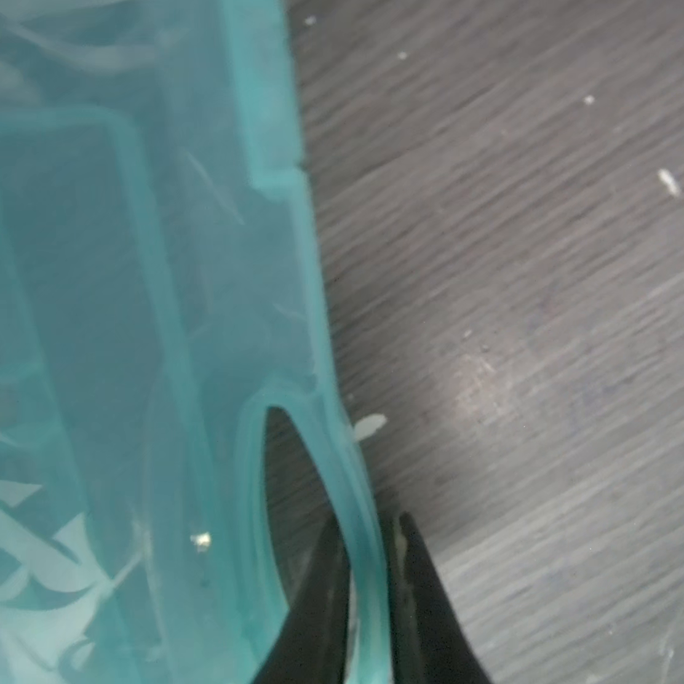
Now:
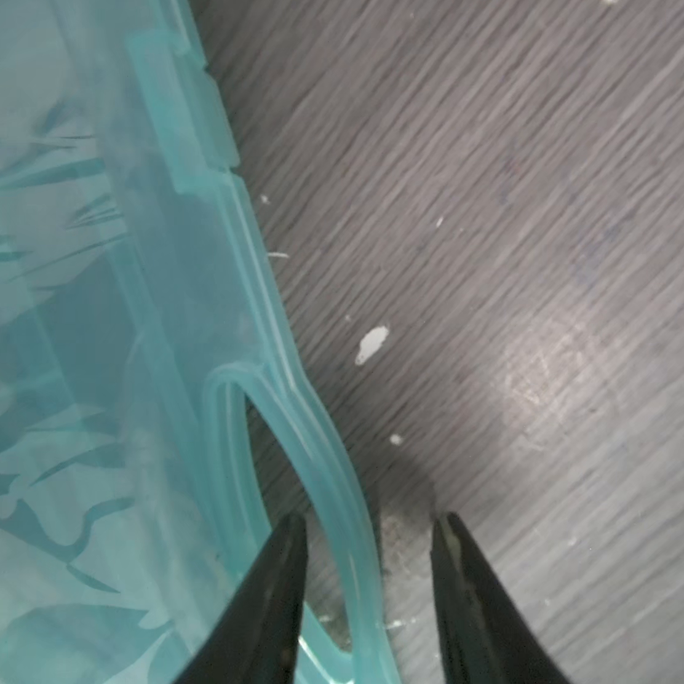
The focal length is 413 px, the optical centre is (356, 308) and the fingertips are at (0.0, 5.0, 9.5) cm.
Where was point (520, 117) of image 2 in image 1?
[568, 264]
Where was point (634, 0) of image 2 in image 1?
out of view
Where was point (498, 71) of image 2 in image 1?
[563, 216]
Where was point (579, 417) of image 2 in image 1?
[531, 541]
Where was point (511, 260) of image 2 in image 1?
[519, 388]
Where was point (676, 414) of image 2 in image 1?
[609, 555]
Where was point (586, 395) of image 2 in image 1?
[543, 523]
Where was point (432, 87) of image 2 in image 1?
[501, 206]
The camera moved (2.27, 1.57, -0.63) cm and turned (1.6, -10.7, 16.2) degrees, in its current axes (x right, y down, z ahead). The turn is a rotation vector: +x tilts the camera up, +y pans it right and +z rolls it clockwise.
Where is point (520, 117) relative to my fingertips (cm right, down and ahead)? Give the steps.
In image 1: (568, 264)
Lens distortion: small
With the camera's turn undone = (568, 264) rotated by (-1.6, 10.7, -16.2) degrees = (652, 195)
Shift in x = 652 - 520 = 132 px
Pixels from centre = 652 - 356 = 296 px
Depth = (focal length * move right - pixels from centre * move ahead) / shift = (413 * 2.27 - 296 * (-0.63)) / 132 = (937.51 - (-186.48)) / 132 = 1123.99 / 132 = 8.5 cm
Right of the camera: about 3.4 cm
Down from the camera: about -3.7 cm
From the fingertips = (right, down, depth) - fingertips = (3.4, -3.7, 8.5) - (0.0, 5.0, 9.5) = (3.4, -8.7, -1.0) cm
Would closing now pinch that exact spot? no
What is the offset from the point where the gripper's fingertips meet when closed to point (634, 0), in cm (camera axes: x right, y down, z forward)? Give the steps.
In image 1: out of view, so can't triangulate
Depth by eye: about 8.0 cm
Right of the camera: about 5.4 cm
Down from the camera: about -5.6 cm
From the fingertips = (right, down, depth) - fingertips = (5.4, -5.6, 8.0) - (0.0, 5.0, 9.5) = (5.4, -10.6, -1.5) cm
Would closing now pinch that exact spot? no
